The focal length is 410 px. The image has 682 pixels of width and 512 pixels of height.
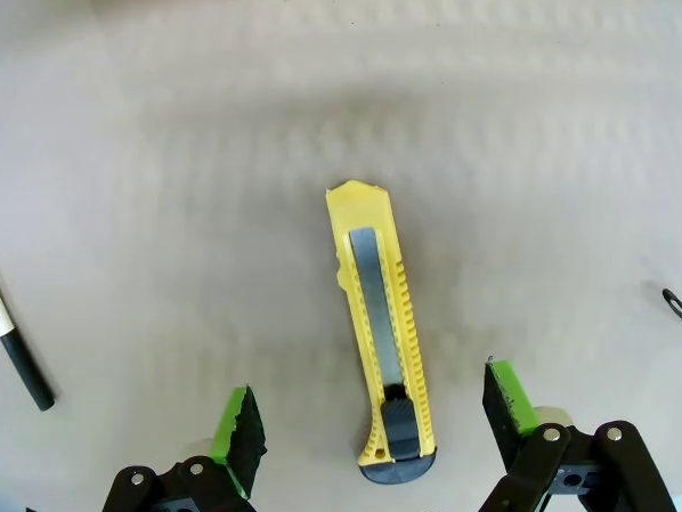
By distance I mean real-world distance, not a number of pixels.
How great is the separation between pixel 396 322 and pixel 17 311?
202mm

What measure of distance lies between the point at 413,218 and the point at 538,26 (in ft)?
0.304

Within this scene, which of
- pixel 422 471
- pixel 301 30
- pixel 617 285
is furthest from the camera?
pixel 422 471

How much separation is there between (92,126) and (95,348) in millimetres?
109

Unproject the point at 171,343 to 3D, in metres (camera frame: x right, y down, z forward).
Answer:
(-0.078, 0.040, 0.176)

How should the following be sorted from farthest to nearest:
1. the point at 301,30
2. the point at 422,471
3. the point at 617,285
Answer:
the point at 422,471 → the point at 617,285 → the point at 301,30

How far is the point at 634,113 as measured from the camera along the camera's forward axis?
13.6cm

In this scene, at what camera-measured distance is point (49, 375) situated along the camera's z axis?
189mm

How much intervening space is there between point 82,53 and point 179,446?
20.1cm

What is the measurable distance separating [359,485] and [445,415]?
63mm

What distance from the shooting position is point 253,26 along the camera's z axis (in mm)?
136

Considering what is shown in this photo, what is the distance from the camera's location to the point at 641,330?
0.164 metres

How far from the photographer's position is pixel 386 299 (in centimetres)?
15.6

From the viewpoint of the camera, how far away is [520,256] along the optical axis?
0.157 m

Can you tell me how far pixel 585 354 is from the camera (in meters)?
0.169

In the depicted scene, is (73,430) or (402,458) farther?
(73,430)

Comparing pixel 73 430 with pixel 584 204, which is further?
pixel 73 430

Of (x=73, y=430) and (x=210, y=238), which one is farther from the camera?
(x=73, y=430)

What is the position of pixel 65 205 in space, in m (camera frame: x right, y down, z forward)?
(-0.126, -0.023, 0.159)

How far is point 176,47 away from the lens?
0.454 ft

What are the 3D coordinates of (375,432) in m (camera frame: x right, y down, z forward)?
(0.016, 0.080, 0.175)

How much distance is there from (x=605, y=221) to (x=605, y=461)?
10.8 cm

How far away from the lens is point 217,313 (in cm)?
17.0
